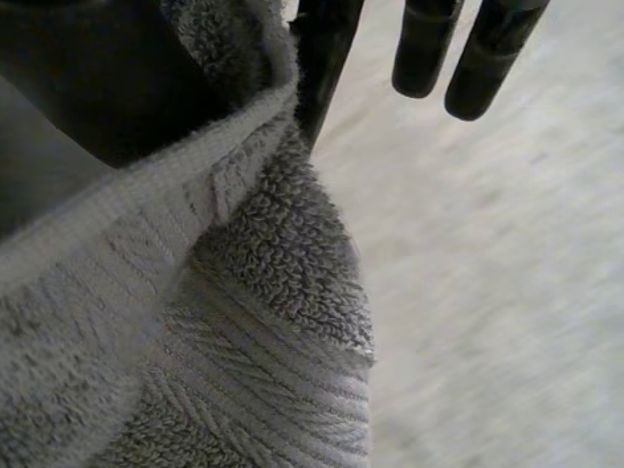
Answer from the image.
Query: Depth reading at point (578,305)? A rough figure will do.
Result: 59 cm
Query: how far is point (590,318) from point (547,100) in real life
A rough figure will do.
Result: 25 cm
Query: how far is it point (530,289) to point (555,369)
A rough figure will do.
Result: 9 cm
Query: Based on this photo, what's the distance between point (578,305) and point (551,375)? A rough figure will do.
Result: 8 cm
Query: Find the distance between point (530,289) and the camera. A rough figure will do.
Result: 59 cm
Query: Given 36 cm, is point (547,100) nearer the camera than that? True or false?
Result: false
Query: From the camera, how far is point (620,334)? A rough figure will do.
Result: 58 cm
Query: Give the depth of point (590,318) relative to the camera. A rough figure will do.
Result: 59 cm
